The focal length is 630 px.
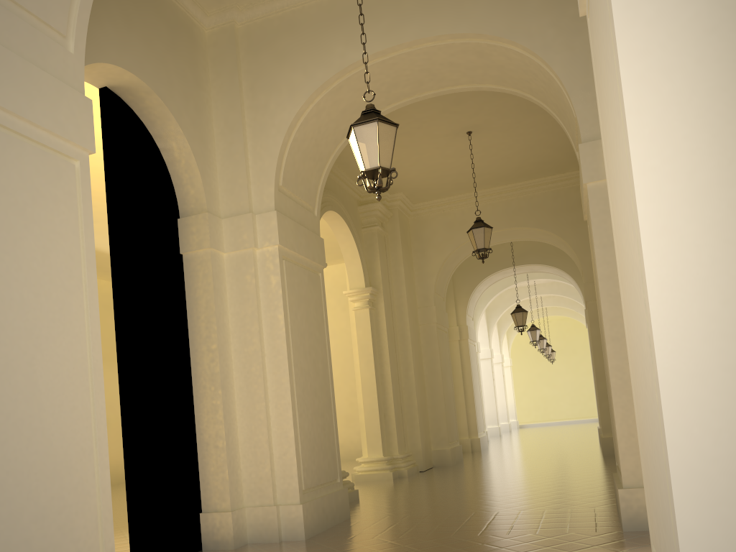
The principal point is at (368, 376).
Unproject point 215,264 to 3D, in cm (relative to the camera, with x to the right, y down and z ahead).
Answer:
(-185, -136, 765)

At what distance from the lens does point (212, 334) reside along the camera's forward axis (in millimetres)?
7520

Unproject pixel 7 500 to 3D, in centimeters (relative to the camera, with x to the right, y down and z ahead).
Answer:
(-218, 75, 381)

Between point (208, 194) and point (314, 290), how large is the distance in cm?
187

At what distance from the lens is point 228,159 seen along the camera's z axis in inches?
310

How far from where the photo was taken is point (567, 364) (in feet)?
132

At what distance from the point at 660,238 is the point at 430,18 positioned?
20.2ft

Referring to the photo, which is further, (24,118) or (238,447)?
(238,447)

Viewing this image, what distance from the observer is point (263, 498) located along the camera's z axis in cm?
756

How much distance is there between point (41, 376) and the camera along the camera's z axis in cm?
414

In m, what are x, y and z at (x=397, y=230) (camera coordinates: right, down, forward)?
(0.70, -3.51, 15.11)

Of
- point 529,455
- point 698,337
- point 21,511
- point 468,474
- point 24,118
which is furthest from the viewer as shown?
point 529,455

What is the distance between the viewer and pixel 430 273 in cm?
1582

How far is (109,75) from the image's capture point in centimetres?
651

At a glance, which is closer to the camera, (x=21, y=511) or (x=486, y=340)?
(x=21, y=511)

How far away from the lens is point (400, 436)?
1442cm

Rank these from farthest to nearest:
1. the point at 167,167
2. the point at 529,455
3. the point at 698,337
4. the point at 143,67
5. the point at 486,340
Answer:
the point at 486,340 → the point at 529,455 → the point at 167,167 → the point at 143,67 → the point at 698,337

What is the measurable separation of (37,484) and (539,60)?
6.39 meters

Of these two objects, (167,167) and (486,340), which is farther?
(486,340)

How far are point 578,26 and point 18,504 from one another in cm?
683

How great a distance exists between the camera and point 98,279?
2050 cm

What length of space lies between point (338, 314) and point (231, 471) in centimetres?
1439

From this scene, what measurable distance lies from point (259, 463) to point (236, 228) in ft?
9.54
